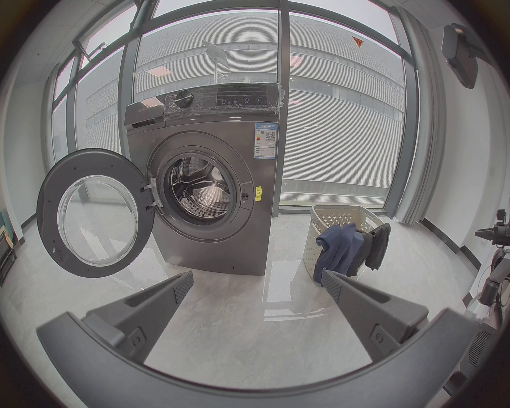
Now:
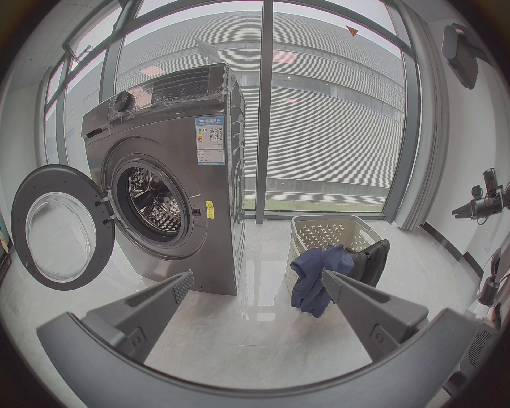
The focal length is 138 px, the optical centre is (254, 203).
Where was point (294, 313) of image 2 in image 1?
[314, 289]
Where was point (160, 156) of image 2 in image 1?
[218, 149]
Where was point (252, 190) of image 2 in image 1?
hidden
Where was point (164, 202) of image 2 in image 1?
[194, 194]
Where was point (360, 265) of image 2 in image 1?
[368, 242]
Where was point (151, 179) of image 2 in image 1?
[182, 173]
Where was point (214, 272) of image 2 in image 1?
[249, 252]
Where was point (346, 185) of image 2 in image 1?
[351, 182]
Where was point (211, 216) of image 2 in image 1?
[258, 199]
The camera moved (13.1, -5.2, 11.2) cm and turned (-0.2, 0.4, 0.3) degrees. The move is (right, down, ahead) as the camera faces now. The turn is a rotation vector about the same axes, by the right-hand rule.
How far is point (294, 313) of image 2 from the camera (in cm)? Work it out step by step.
In image 1: (314, 289)
Lens distortion: too large to triangulate
Estimated depth ≈ 50.8 cm
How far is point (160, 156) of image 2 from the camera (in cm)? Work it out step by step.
In image 1: (218, 149)
Lens distortion: too large to triangulate
Estimated depth ≈ 31.4 cm
